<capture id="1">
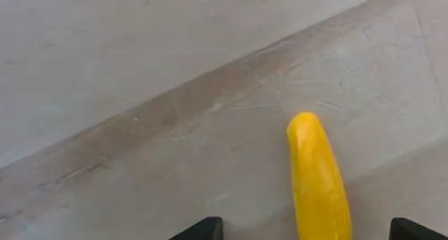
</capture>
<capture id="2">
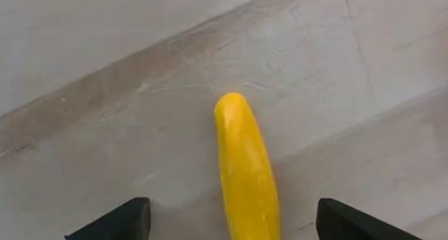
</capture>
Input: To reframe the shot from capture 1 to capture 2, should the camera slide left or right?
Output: right
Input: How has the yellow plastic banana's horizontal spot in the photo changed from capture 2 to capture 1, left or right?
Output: right
